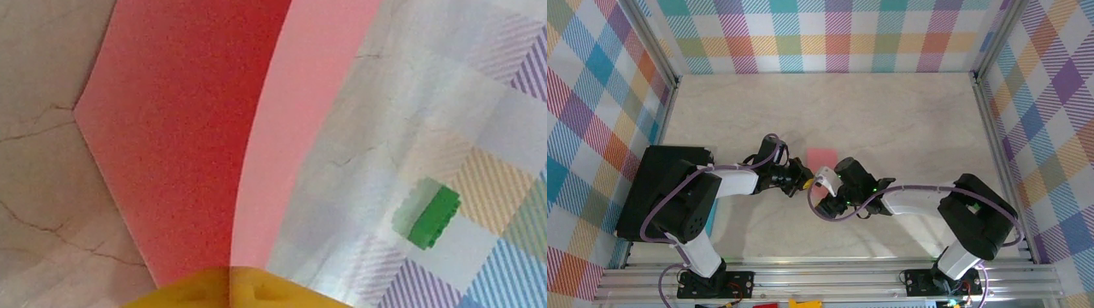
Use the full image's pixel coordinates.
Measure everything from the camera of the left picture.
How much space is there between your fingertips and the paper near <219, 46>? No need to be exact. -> 5 centimeters
